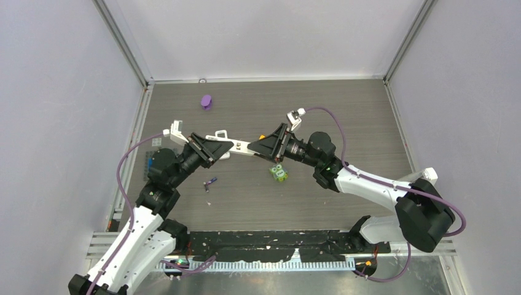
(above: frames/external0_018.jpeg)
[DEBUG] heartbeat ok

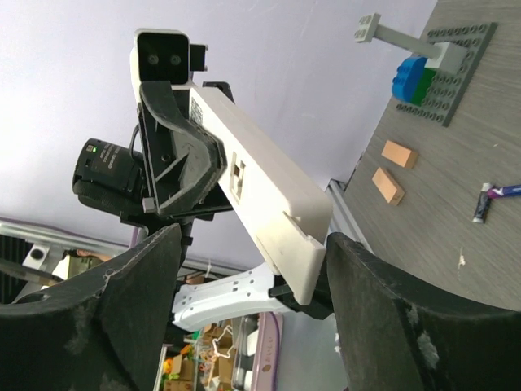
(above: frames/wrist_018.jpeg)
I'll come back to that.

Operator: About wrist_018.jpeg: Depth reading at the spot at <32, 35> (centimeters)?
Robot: approx. 59.1cm
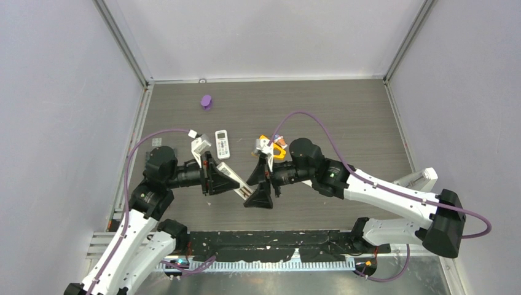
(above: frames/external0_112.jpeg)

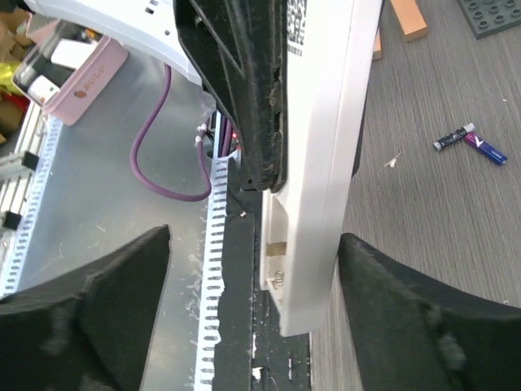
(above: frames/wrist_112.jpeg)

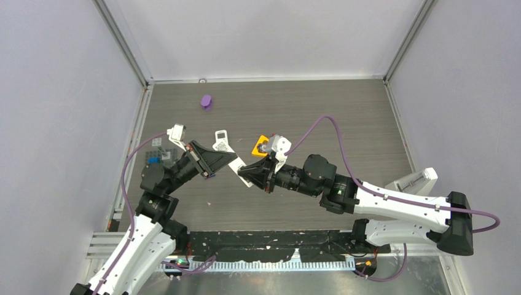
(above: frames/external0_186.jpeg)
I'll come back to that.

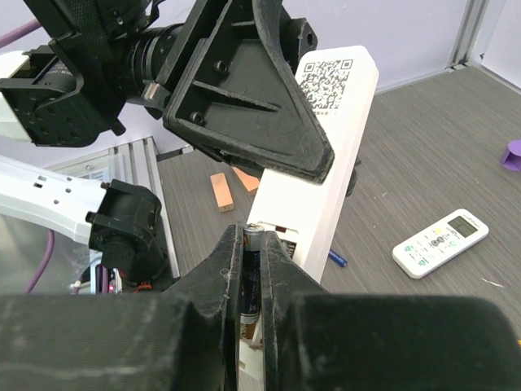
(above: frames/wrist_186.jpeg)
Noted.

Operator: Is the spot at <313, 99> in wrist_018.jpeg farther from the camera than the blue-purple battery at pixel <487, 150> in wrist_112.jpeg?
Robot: yes
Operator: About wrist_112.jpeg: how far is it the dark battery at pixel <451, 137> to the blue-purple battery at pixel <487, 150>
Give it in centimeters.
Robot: approx. 3.4cm
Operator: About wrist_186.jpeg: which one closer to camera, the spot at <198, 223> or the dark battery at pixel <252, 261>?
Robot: the dark battery at pixel <252, 261>
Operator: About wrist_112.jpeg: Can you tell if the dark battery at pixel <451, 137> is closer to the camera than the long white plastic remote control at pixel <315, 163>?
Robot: no
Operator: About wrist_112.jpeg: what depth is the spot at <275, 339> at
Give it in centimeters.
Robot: approx. 36.2cm
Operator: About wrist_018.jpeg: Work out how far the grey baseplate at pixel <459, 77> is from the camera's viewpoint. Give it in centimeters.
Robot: approx. 43.9cm
